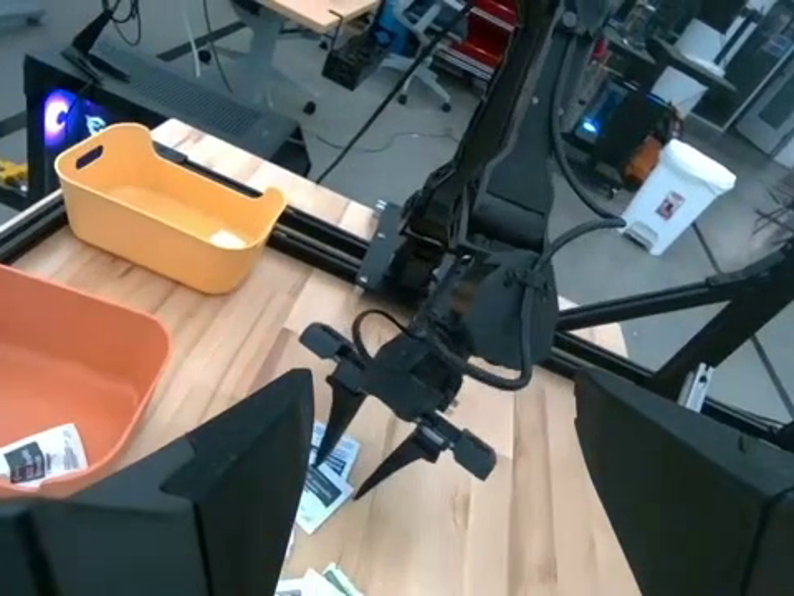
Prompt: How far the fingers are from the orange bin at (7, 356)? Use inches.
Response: 17.7

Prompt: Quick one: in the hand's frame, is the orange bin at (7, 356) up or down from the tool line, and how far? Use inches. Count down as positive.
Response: 5.1

